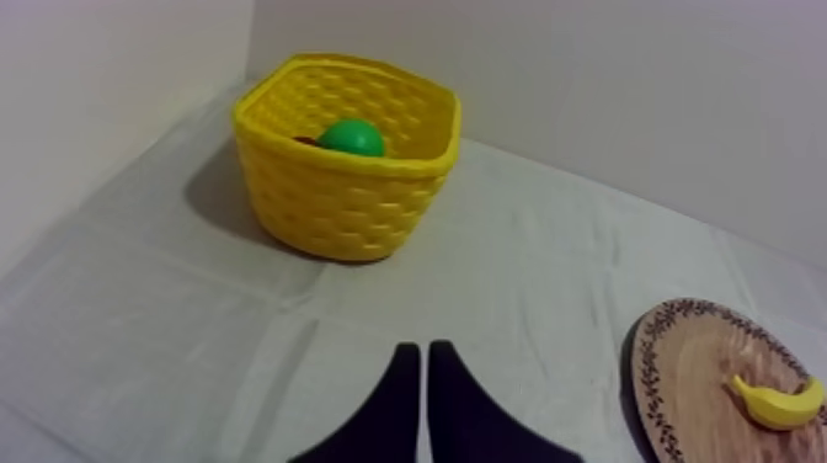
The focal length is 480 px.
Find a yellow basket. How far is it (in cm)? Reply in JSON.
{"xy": [340, 201], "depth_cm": 35.0}
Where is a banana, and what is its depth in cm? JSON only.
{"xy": [782, 411], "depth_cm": 32.1}
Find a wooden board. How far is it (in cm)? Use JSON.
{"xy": [699, 345], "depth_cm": 40.7}
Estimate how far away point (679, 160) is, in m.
0.62
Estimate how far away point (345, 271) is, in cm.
40.6
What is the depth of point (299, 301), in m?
0.37
